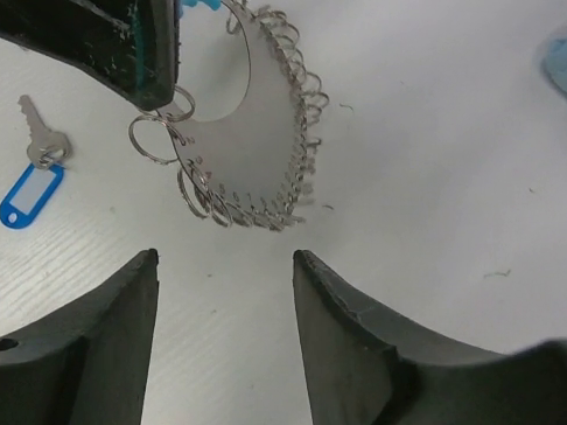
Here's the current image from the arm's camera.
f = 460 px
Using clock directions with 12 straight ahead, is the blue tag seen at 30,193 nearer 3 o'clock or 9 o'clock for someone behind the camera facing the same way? 9 o'clock
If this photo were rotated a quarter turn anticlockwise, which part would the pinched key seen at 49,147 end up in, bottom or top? bottom
